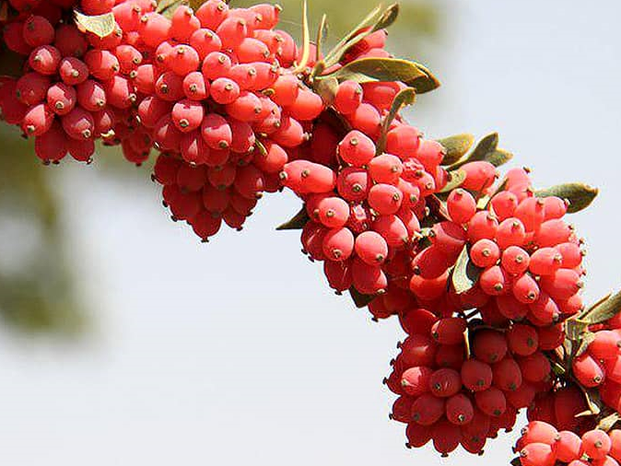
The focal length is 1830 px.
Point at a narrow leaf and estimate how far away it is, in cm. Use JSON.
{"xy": [388, 73], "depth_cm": 44.7}
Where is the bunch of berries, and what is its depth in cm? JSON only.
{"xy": [215, 106], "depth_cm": 44.0}
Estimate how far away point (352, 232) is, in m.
0.441
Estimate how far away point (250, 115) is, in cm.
43.4
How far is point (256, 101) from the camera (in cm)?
43.3
